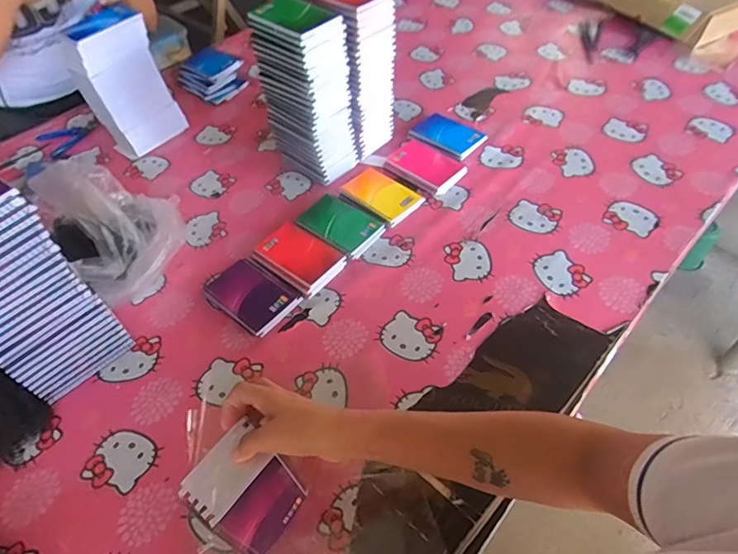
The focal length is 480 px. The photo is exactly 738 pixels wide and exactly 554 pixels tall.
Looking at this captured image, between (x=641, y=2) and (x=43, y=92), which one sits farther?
(x=641, y=2)

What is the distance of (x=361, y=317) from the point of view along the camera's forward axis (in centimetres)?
71.9

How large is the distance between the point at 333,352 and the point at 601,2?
1271 millimetres

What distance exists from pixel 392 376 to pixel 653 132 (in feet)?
2.473

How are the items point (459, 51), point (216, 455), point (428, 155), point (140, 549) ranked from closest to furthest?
point (216, 455)
point (140, 549)
point (428, 155)
point (459, 51)

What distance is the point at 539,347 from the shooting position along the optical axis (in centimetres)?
67.1

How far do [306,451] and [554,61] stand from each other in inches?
44.12

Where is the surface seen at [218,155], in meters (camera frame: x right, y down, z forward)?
(-0.318, -0.258, 1.016)

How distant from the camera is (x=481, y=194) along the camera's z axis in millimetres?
874

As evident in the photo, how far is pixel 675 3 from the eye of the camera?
124.4 centimetres

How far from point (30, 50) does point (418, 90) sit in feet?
2.858

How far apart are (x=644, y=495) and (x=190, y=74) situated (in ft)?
3.955

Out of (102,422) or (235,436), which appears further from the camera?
(102,422)

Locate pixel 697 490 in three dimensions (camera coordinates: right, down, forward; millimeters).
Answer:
(198, 129, 290)

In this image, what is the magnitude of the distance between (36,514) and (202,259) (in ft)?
1.369

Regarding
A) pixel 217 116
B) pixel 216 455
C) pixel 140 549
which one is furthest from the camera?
pixel 217 116

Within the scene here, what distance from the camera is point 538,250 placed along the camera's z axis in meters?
0.783

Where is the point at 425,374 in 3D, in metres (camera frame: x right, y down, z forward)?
(0.076, 0.132, 0.650)

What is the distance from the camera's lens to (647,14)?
1.270 m

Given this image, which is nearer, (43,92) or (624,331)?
(624,331)

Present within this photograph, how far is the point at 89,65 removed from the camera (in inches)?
34.89

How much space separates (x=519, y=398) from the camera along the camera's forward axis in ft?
2.013

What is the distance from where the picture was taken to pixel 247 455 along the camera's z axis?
44.9cm
